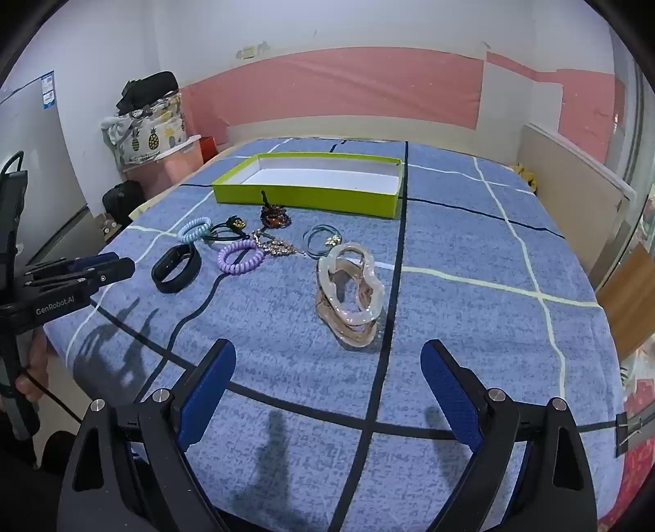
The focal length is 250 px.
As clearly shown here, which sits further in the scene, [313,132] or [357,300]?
[313,132]

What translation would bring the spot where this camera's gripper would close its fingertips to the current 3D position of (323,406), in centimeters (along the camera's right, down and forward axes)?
(-0.3, 4.7, 1.6)

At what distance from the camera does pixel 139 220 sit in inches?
14.21

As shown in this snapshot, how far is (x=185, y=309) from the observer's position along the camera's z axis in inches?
8.23

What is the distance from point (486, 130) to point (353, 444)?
5.335 feet

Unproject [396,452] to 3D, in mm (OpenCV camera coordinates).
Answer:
(42, 106, 119)

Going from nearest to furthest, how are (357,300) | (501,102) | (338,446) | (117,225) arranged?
(338,446) → (357,300) → (501,102) → (117,225)

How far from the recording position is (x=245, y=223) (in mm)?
314

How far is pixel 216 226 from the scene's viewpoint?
30.4 cm

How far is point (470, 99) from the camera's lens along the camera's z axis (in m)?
0.994

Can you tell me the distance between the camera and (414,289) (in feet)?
0.720

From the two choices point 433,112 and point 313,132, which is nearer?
point 433,112

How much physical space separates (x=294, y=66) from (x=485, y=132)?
1.232m

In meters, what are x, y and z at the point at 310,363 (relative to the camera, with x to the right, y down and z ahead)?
(-0.011, 0.061, 0.167)

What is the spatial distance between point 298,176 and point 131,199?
1.406 metres

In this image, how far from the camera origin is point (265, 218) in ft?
0.993

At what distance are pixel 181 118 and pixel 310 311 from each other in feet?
5.573

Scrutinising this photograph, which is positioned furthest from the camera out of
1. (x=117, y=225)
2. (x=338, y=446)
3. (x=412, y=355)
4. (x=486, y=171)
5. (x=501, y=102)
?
(x=117, y=225)

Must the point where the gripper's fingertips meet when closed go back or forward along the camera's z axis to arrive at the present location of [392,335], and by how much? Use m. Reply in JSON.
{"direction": "forward", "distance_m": 0.056}

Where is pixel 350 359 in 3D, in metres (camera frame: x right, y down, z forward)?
(0.017, 0.059, 0.170)

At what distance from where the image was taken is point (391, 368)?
0.163 m

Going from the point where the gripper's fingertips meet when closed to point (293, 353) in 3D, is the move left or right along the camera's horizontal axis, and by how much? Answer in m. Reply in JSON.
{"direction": "left", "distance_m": 0.025}

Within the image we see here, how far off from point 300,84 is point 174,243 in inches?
59.60

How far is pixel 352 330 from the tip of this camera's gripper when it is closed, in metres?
0.050

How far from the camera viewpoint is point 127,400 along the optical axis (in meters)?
0.138

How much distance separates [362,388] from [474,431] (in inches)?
4.01

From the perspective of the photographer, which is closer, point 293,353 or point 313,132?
point 293,353
